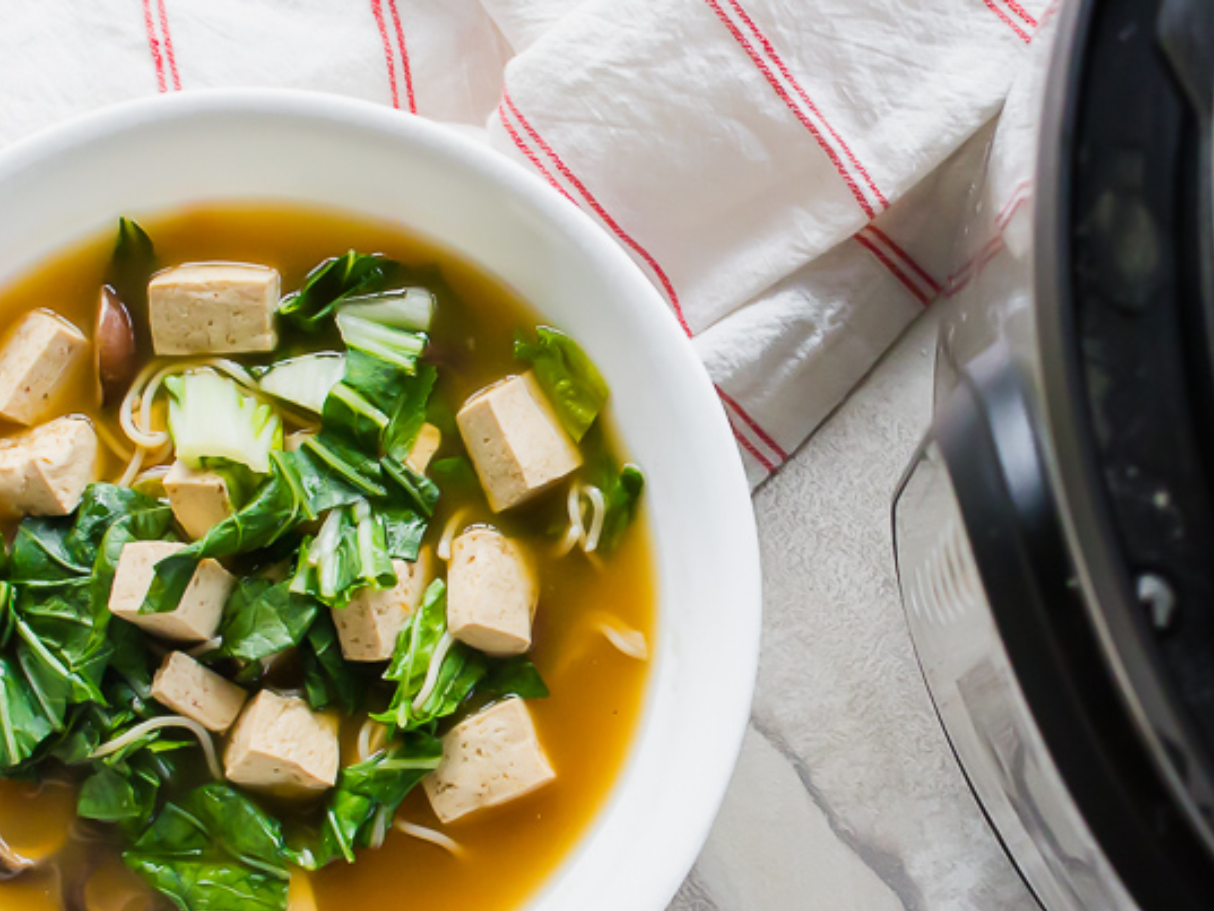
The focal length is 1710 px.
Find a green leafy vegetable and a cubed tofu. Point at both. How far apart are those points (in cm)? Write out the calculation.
Green leafy vegetable: at (215, 855), depth ≈ 36.1 cm
Cubed tofu: at (516, 441), depth ≈ 35.3 cm
Offset across the image ≈ 10.8 cm
Depth offset = 36.1 − 35.3 = 0.8 cm
Straight-line distance = √(offset across the image² + depth offset²) = √(10.8² + 0.8²) = 10.8 cm
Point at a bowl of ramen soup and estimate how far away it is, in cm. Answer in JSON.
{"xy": [238, 609], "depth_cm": 35.4}
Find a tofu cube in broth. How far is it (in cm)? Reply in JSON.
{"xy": [37, 469], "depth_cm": 34.7}
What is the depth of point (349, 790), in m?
0.357
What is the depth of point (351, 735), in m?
0.362
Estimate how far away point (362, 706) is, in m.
0.362
